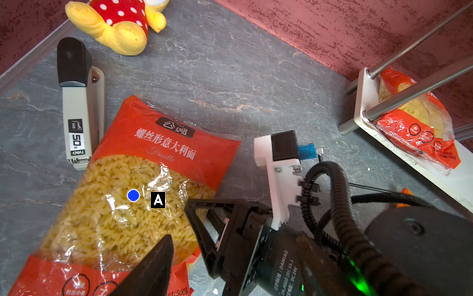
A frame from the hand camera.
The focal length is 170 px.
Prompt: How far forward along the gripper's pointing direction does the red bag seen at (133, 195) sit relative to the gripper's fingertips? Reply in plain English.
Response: In the pointing direction, the distance still to close between the jaws and the red bag seen at (133, 195) is 8 cm.

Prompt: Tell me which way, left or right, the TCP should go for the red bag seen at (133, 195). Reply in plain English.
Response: With respect to the fingers, the red bag seen at (133, 195) is located on the left.

